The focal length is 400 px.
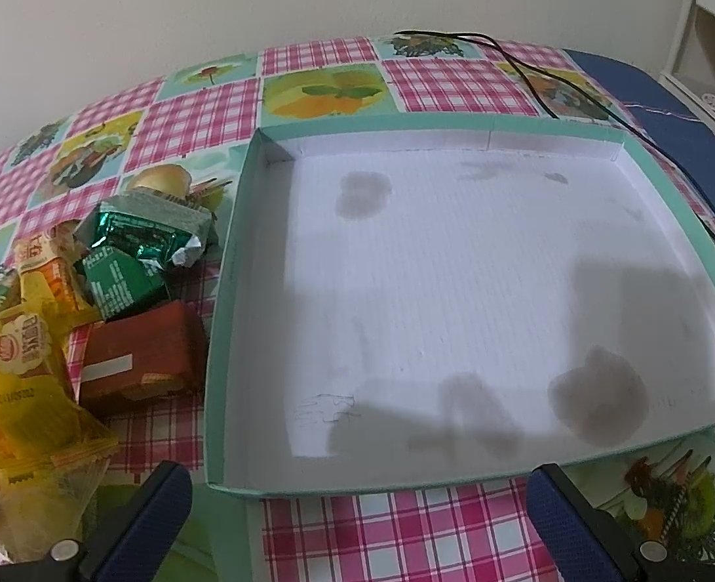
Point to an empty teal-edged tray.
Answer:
[483, 471]

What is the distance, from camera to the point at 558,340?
0.181 metres

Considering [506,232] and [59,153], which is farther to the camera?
[59,153]

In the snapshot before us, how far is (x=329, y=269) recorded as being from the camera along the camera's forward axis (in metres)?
0.212

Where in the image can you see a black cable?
(600, 107)

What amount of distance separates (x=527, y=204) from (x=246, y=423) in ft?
0.680

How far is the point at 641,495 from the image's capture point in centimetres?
13.2

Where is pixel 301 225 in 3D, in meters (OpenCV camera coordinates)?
(-0.033, -0.039, 0.232)

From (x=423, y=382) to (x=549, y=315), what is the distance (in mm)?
77

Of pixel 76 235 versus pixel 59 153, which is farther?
pixel 59 153

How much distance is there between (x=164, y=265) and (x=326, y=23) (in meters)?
0.386

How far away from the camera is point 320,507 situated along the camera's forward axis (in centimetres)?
14.4

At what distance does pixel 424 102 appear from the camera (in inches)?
12.36

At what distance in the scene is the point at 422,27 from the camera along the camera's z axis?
1.391 feet

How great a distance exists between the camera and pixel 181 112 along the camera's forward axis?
338 millimetres

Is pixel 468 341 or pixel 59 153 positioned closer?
pixel 468 341

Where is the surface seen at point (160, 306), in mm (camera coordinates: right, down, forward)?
(-102, 5, 192)

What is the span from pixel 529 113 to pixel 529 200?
128 mm

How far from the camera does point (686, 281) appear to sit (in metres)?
0.200
